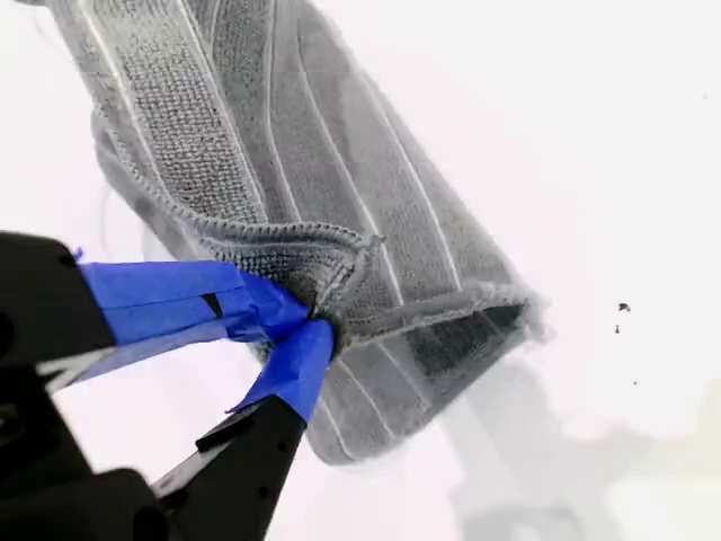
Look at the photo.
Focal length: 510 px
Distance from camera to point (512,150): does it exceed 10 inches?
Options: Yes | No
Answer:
No
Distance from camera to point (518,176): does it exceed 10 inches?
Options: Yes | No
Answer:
No
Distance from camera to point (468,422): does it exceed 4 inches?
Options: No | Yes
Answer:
Yes
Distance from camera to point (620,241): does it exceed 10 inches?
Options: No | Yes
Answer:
No
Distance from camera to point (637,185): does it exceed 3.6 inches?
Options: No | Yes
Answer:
Yes
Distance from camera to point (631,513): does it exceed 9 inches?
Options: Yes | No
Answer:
No
